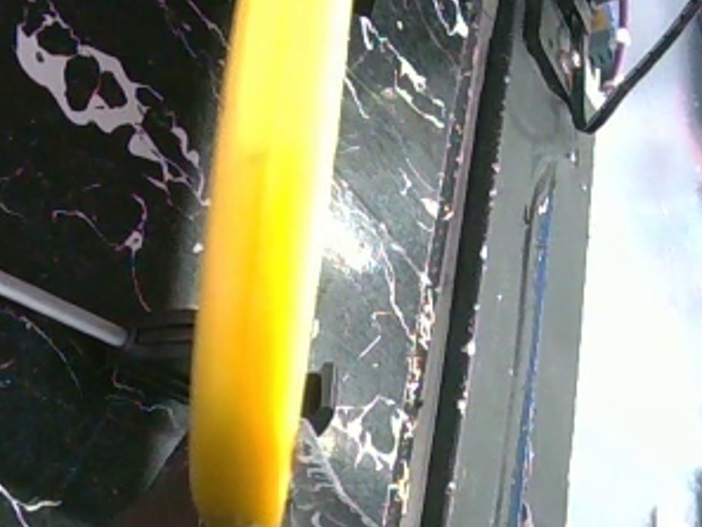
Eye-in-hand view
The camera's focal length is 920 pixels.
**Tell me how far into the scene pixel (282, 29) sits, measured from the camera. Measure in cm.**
9 cm

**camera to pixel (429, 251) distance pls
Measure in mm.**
391 mm

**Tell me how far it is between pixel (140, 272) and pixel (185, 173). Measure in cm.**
4 cm

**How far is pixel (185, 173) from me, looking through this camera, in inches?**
10 in

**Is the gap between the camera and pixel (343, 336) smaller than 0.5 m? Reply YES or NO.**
YES

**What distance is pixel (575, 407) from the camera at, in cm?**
50 cm

